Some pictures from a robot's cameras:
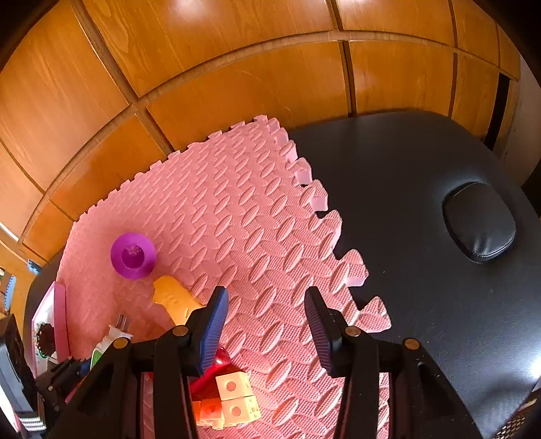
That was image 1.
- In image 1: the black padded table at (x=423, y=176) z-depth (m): 0.210
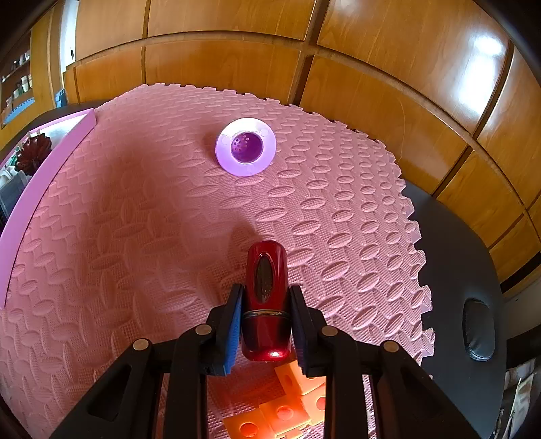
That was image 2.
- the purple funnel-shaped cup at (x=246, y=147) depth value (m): 0.183
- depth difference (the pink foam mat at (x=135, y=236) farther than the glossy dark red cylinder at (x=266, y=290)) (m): 0.029
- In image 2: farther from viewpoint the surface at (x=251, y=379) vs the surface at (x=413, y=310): surface at (x=413, y=310)
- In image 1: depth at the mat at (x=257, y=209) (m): 0.222
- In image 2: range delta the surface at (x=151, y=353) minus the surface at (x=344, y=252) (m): -0.104
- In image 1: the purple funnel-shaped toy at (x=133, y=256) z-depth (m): 0.207
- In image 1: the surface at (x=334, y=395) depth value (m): 0.111
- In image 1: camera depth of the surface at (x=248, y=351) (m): 0.147
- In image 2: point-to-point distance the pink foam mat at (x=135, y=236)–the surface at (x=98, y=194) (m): 0.075
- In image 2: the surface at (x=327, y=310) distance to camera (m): 0.133
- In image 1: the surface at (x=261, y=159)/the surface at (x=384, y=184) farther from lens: surface at (x=261, y=159)
